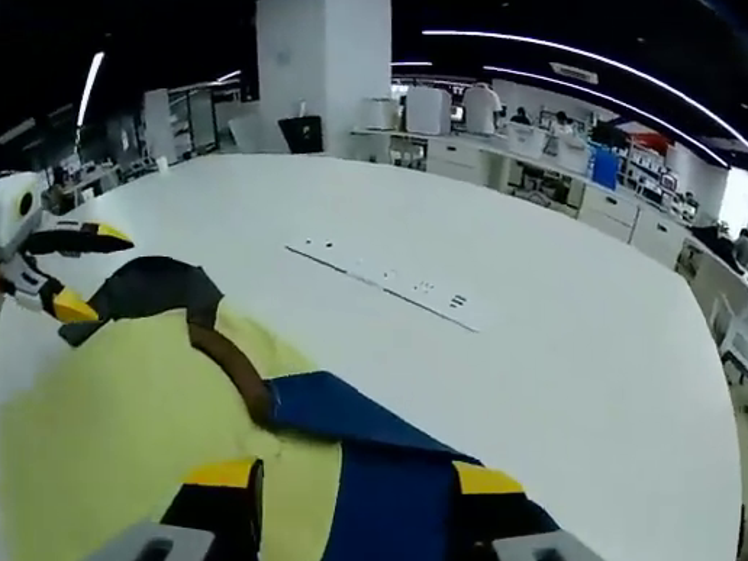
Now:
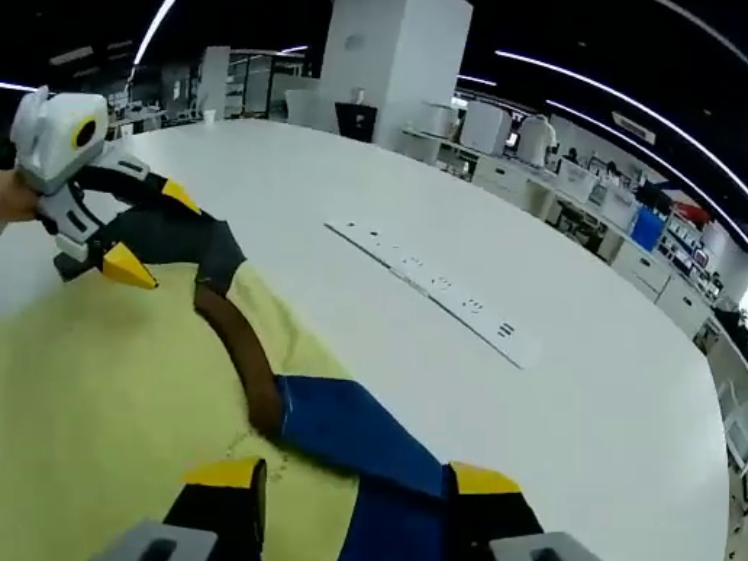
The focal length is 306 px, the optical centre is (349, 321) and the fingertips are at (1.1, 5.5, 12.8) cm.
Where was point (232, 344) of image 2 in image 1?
[227, 365]
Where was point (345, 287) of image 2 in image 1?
[310, 299]
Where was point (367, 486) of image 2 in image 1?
[349, 445]
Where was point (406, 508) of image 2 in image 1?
[388, 459]
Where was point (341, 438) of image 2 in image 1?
[321, 415]
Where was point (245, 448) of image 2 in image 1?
[251, 440]
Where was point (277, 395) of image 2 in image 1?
[268, 394]
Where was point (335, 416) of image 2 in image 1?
[315, 400]
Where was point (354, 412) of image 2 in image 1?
[330, 395]
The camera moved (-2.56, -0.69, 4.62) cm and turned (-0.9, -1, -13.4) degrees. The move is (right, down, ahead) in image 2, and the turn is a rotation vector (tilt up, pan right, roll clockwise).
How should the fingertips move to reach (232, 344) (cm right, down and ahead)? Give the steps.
Same point in image 1: (227, 365)
Lens distortion: small
Without the rotation = (227, 365) rotated by (0.9, 1, 13.4) degrees = (227, 331)
Disparity in y = 331 - 344 = -13 px
Pixels from centre = 331 - 321 = 10 px
Depth = (focal length · move down - pixels from centre · move ahead) / disparity = (306 · (-0.69) - 10 · 4.62) / (-13) = (-211.14 - 46.2) / (-13) = -257.34 / (-13) = 19.8 cm
Right of the camera ≈ -7.9 cm
Down from the camera ≈ 1.5 cm
Offset = (right, down, depth) - fingertips = (-7.9, 1.5, 19.8) - (1.1, 5.5, 12.8) = (-9.0, -4.0, 7.0) cm
Between the fingers? no
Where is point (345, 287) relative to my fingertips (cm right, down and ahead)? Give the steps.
Same point in image 1: (310, 299)
Lens distortion: small
Without the rotation = (310, 299) rotated by (0.9, 1, 13.4) degrees = (322, 286)
Disparity in x = 322 - 345 = -23 px
Pixels from centre = 322 - 349 = -27 px
Depth = (focal length · move right - pixels from centre · move ahead) / disparity = (306 · (-2.56) - (-27) · 4.62) / (-23) = (-783.36 - (-124.74)) / (-23) = -658.62 / (-23) = 28.6 cm
Right of the camera = (x - centre x) · depth / focal length = (345 - 349) · 28.6 / 306 = -0.4 cm
Down from the camera = (y - centre y) · depth / focal length = (287 - 321) · 28.6 / 306 = -3.2 cm
Offset = (right, down, depth) - fingertips = (-0.4, -3.2, 28.6) - (1.1, 5.5, 12.8) = (-1.5, -8.7, 15.8) cm
Between the fingers? no
